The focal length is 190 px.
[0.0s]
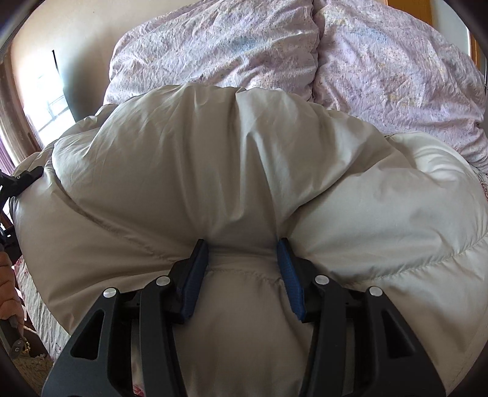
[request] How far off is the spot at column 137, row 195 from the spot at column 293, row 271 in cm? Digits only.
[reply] 10.0
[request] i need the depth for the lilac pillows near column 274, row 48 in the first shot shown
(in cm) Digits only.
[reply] 25.6
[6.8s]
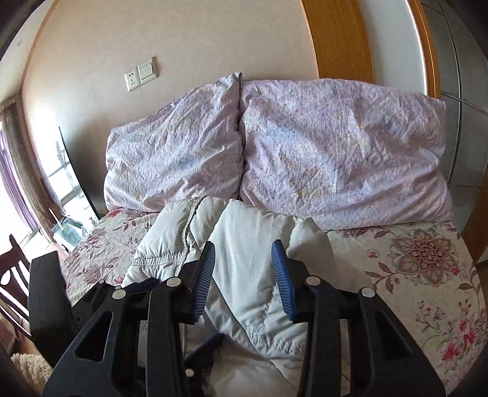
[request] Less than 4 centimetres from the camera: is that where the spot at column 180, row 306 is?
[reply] nope
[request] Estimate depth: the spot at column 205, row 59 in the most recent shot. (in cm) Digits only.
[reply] 44.9
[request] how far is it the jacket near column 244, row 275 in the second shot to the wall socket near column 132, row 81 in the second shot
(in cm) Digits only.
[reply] 78.8
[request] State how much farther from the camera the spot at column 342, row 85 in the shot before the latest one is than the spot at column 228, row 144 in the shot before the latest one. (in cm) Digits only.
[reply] 16.2
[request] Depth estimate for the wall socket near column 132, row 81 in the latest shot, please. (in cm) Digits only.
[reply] 53.5
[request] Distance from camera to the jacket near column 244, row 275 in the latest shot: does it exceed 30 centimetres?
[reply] nope
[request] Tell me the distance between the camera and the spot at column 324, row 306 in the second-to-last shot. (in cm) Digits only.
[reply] 5.7
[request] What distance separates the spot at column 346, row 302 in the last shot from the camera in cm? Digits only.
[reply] 6.2
